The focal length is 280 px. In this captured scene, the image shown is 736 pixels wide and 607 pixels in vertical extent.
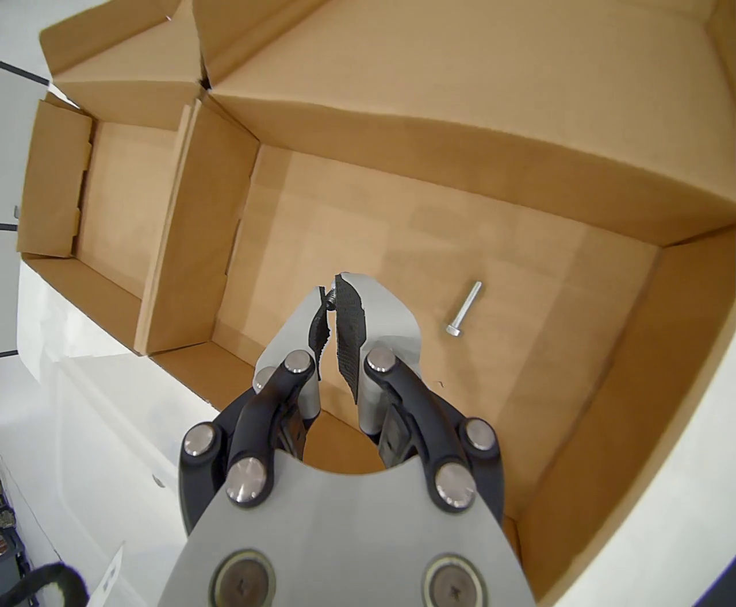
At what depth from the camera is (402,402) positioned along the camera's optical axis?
7.6 cm

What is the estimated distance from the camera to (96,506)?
29.2 cm

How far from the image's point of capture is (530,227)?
0.569 feet

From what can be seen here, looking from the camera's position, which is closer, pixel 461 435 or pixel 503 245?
pixel 461 435

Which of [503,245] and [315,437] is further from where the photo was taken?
[315,437]

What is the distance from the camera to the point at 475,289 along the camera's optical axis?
7.17 inches

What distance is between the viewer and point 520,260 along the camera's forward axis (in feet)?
0.580

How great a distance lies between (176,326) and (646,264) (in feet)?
1.148

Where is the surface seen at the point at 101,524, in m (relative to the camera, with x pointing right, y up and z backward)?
(-0.281, -0.263, -0.281)

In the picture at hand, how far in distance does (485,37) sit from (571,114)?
91 millimetres

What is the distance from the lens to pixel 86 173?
375mm

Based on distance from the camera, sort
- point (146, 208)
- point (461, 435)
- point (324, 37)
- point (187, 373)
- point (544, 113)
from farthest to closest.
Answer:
point (146, 208), point (187, 373), point (324, 37), point (544, 113), point (461, 435)

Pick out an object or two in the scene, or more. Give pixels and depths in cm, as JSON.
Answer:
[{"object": "bolt", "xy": [463, 309], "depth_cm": 18.5}]

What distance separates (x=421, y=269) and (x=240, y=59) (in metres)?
0.206

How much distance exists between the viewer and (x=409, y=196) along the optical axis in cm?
20.4

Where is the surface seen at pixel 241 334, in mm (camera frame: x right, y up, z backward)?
(-112, -44, -273)

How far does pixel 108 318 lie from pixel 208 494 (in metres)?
0.312

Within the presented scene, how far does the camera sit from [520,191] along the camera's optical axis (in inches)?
6.30
